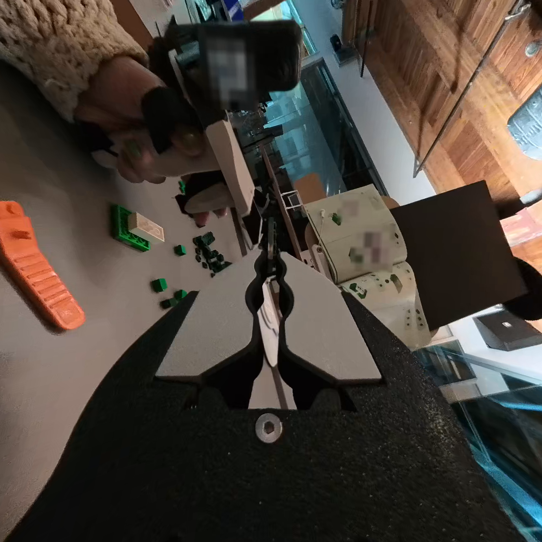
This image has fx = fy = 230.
> Which object, the spot at column 481, row 90 or the spot at column 161, row 24, has more distance to the camera?
A: the spot at column 481, row 90
B: the spot at column 161, row 24
A
> Which object, the spot at column 506, row 99 or the spot at column 17, row 320, has more distance to the camera?
A: the spot at column 17, row 320
B: the spot at column 506, row 99
B
> Which object, the spot at column 440, row 208 or the spot at column 524, row 161, has more distance to the camera?
A: the spot at column 524, row 161
B: the spot at column 440, row 208
A
> Need depth of the spot at column 361, row 397 from the camera.
A: 5 inches
B: 23 inches
C: 2 inches
D: 11 inches
C
> How much distance lies between the spot at column 161, row 24 and the spot at column 17, row 320, point to point?
A: 37 inches
B: 21 inches
B
